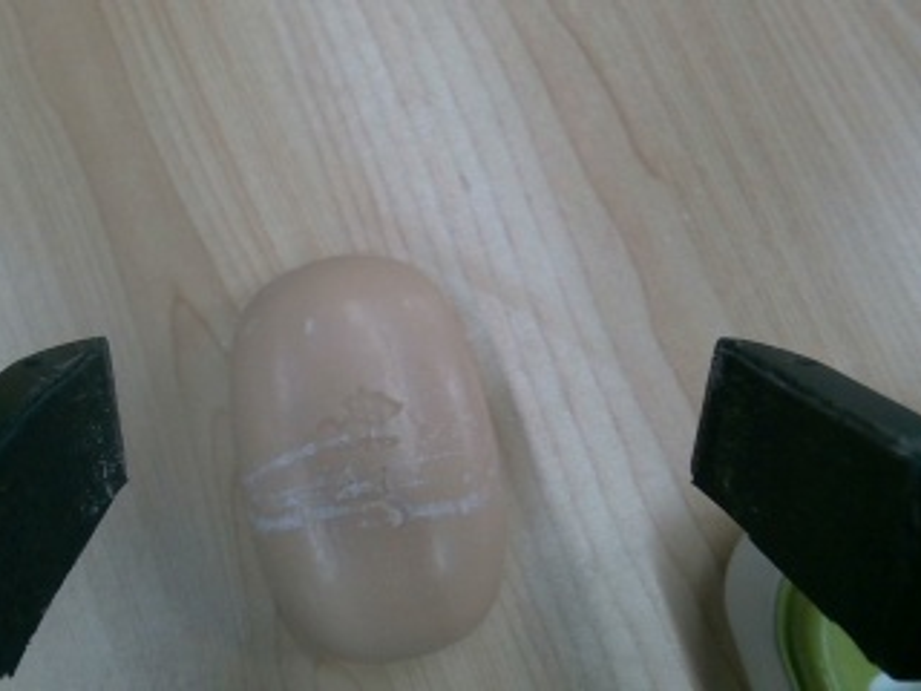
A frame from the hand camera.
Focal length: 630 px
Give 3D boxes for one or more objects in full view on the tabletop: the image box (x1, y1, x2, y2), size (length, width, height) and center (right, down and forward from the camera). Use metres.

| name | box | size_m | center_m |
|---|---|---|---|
| beige soap bar | [230, 256, 507, 662] | [0.088, 0.055, 0.024] | [-0.021, 0.025, 0.143] |

